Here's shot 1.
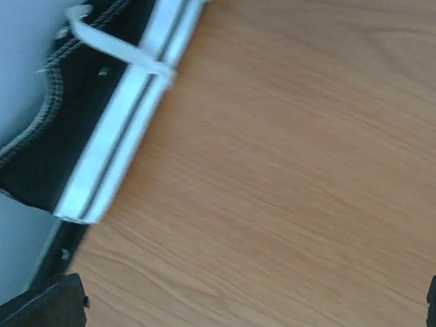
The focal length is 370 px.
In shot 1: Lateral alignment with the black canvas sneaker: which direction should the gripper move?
left
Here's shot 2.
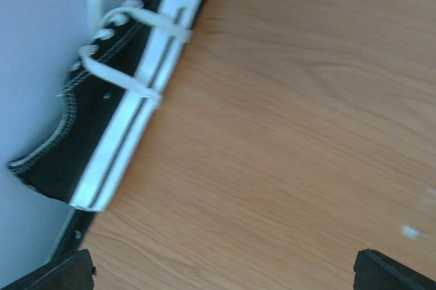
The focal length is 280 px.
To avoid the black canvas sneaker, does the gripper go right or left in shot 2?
right
